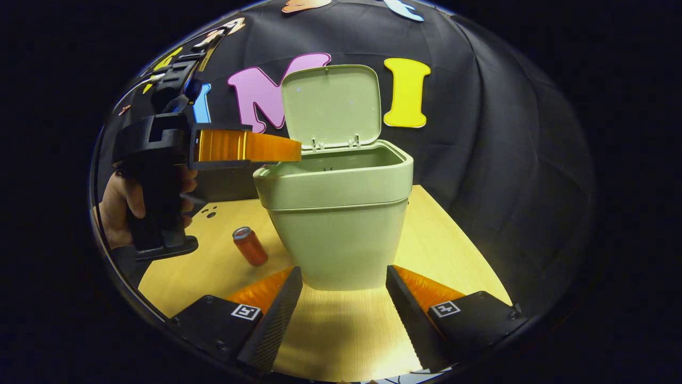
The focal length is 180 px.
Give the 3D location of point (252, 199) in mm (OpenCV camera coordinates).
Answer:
(-439, 12, 776)

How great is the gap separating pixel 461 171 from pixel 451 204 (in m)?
0.195

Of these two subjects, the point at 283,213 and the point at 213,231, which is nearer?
the point at 283,213

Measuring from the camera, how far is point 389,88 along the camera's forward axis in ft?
1.336

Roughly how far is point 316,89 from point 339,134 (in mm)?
116

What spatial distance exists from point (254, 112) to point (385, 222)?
548 millimetres

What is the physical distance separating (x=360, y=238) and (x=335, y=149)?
20.5 centimetres

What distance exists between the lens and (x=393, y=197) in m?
0.171

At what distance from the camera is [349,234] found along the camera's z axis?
0.204 m

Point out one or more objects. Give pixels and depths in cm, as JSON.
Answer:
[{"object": "desktop", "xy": [453, 240], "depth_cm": 37.5}, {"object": "garbage bin", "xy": [341, 213], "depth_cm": 18.6}, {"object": "pop can", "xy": [250, 246], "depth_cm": 36.2}]

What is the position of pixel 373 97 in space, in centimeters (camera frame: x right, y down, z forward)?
(6.4, -21.7, 27.1)

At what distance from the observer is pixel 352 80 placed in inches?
9.85

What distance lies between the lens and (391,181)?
0.163 meters

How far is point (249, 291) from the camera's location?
89 mm

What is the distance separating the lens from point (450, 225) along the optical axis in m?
0.426

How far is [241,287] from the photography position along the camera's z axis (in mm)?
325

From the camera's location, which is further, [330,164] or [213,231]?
[213,231]

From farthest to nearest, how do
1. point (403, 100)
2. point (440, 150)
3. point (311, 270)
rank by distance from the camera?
1. point (440, 150)
2. point (403, 100)
3. point (311, 270)
